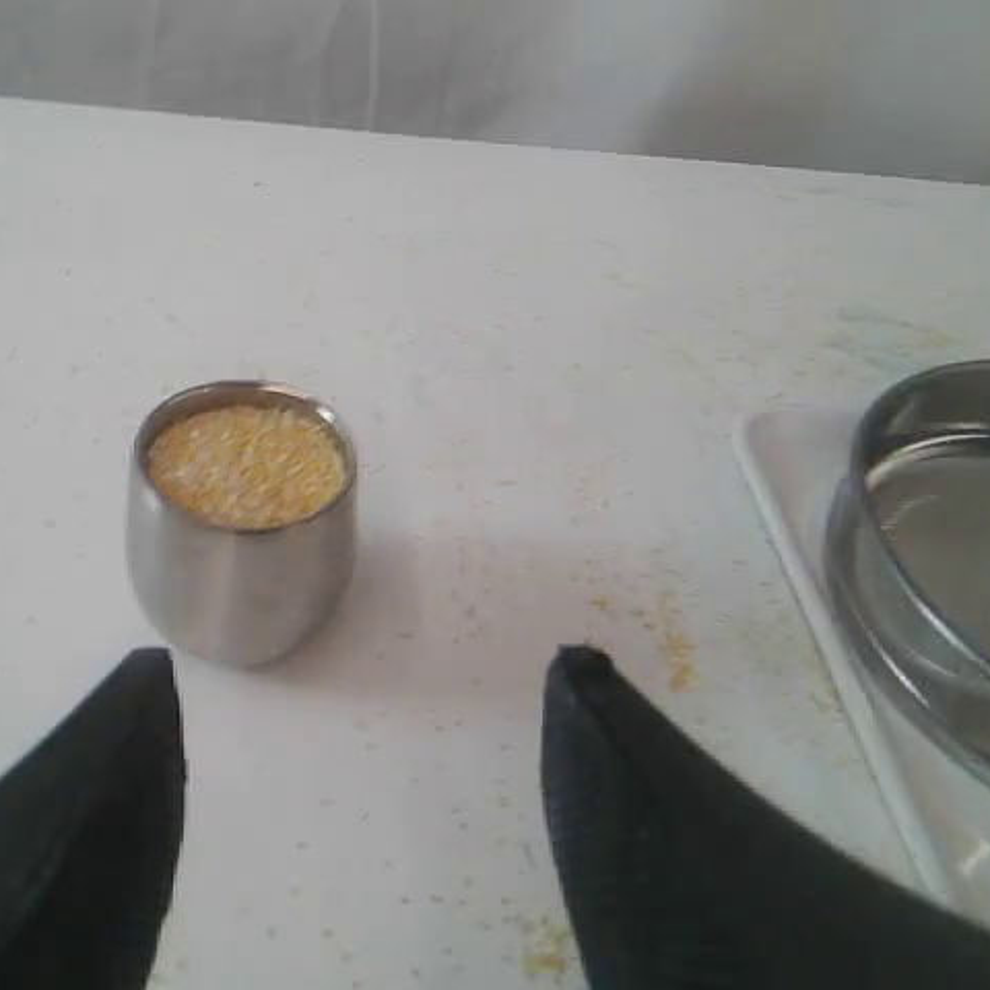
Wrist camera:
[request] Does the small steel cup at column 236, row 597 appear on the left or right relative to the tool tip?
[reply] left
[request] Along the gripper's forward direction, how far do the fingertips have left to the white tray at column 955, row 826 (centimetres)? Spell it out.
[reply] sixteen centimetres
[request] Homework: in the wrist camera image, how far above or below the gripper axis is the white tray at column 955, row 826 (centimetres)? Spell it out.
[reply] fifteen centimetres down
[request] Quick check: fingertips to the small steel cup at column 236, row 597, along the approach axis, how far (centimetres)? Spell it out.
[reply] sixteen centimetres
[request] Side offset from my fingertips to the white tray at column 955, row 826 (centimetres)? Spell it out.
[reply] nineteen centimetres right
